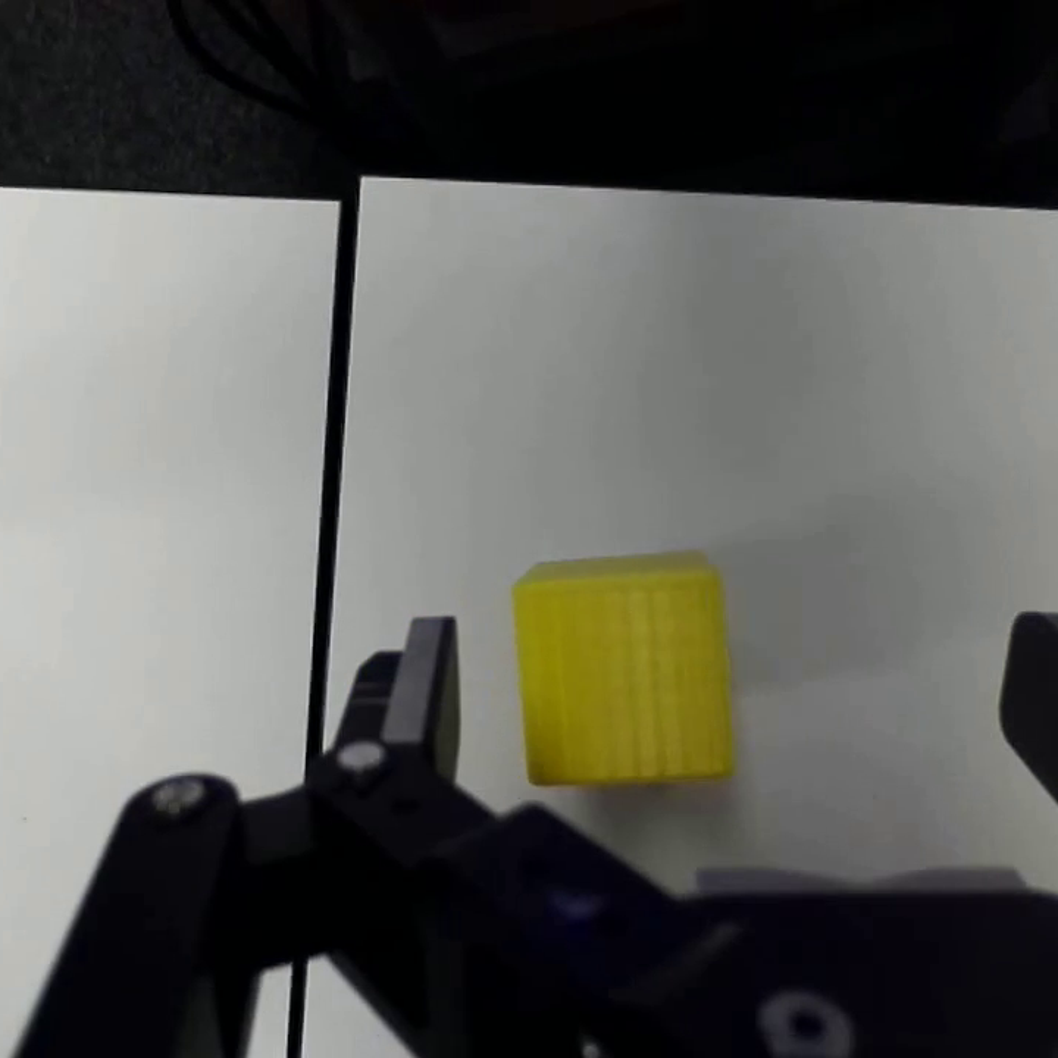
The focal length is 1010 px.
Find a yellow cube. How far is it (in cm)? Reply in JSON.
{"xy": [625, 681], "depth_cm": 23.2}
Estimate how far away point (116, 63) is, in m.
1.198
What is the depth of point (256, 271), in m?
0.396
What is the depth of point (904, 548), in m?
0.370
